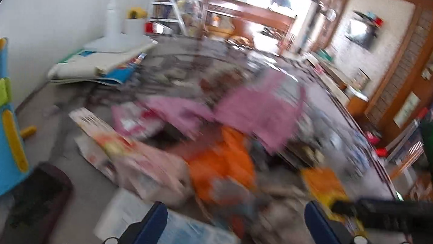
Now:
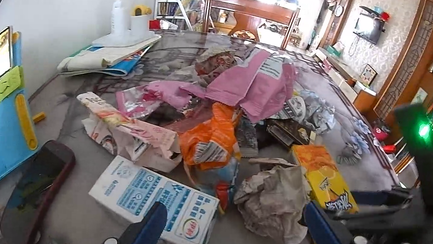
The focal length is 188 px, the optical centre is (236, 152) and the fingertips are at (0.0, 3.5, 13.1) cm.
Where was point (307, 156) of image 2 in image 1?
[316, 181]
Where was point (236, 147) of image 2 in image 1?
[252, 180]
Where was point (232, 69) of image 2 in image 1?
[243, 91]
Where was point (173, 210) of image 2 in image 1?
out of view
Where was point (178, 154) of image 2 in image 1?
[188, 184]
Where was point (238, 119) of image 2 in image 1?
[249, 144]
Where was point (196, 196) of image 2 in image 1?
[216, 236]
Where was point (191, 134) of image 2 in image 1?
[202, 164]
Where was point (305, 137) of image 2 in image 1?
[311, 158]
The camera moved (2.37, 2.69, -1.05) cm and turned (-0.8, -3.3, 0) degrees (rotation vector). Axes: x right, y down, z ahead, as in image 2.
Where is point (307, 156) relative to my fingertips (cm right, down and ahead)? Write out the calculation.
In image 1: (316, 181)
Lens distortion: too large to triangulate
Depth ≈ 21.2 cm
Right of the camera ≈ 8.4 cm
Down from the camera ≈ 0.6 cm
Offset = (right, down, depth) - fingertips = (8.4, 0.6, 21.2) - (0.0, 3.5, 13.1) = (8.4, -2.9, 8.1) cm
Is that point where the fingertips would close? no
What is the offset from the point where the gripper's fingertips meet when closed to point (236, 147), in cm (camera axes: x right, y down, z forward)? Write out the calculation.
In image 1: (252, 180)
Lens distortion: small
Without the rotation = (252, 180) rotated by (0.8, 3.3, 0) degrees = (263, 177)
Shift in y = 177 - 147 = 30 px
Pixels from centre = 177 - 152 = 25 px
Depth = (focal length · move down - pixels from centre · move ahead) / shift = (188 · 2.69 - 25 · (-1.05)) / 30 = (505.72 - (-26.25)) / 30 = 531.97 / 30 = 17.7 cm
Right of the camera = (x - centre x) · depth / focal length = (236 - 236) · 17.7 / 188 = 0.0 cm
Down from the camera = (y - centre y) · depth / focal length = (147 - 152) · 17.7 / 188 = -0.5 cm
Offset = (right, down, depth) - fingertips = (0.0, -0.5, 17.7) - (0.0, 3.5, 13.1) = (0.0, -4.0, 4.6) cm
Is that point where the fingertips would close? no
